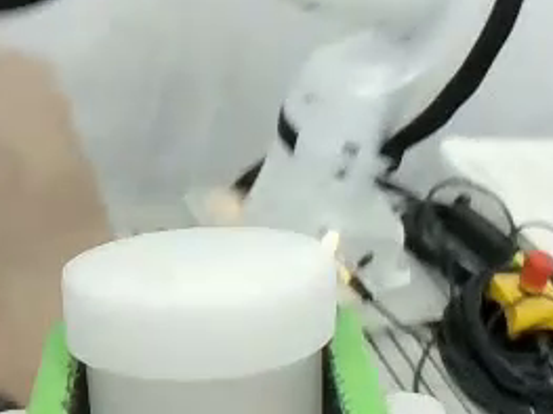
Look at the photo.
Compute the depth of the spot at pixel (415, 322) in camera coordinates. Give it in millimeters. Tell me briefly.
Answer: Roughly 825mm from the viewpoint.
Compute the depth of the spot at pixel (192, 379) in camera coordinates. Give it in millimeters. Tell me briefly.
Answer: Roughly 119mm from the viewpoint.
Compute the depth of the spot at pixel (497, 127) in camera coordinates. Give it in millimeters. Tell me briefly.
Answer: Roughly 1839mm from the viewpoint.
